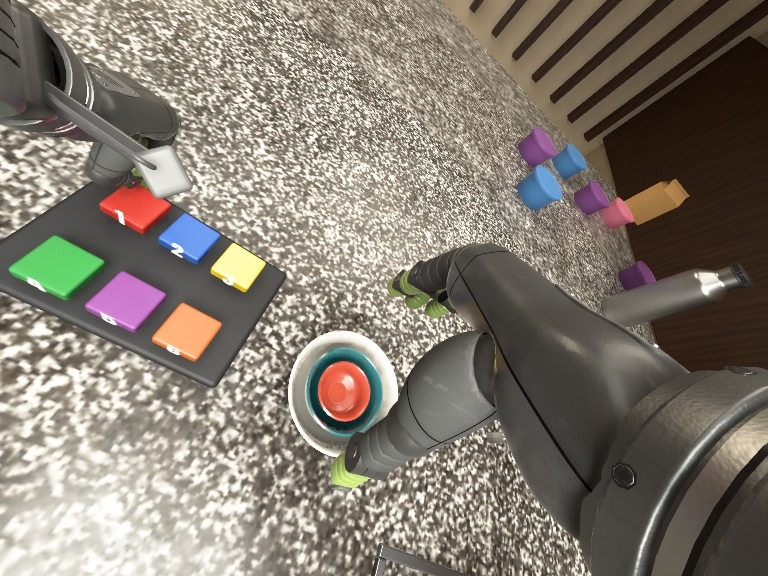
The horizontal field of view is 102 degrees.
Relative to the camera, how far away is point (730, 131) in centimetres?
235.4

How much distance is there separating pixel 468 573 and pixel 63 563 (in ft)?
1.360

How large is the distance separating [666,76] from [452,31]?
3.209 metres

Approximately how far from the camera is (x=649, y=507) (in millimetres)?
49

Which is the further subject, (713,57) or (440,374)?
(713,57)

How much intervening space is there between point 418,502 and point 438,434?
370 mm

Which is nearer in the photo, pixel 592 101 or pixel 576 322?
pixel 576 322

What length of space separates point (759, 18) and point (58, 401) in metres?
4.637

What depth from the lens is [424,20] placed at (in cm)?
107.5

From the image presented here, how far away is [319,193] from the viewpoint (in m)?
0.508

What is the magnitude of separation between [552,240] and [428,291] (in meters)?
0.918

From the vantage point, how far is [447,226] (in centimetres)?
67.2

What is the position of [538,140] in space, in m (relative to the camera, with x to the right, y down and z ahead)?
(0.505, -0.482, 1.023)

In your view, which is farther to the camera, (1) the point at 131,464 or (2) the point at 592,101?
(2) the point at 592,101

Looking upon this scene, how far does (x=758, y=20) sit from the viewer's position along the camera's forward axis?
2.554m

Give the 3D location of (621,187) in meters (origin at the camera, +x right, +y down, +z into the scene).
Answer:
(2.229, -0.943, 2.936)

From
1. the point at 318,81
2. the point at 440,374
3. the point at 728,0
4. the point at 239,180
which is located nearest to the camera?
the point at 440,374

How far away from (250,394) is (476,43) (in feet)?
5.189

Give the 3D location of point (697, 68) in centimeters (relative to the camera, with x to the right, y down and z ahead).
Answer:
(294.9, -206.5, 294.3)

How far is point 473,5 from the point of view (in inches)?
117.21

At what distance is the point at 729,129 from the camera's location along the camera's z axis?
2.369 meters

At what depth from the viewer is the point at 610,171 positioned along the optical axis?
3.266m

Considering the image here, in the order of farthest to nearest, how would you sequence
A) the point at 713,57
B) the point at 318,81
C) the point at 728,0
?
1. the point at 713,57
2. the point at 728,0
3. the point at 318,81
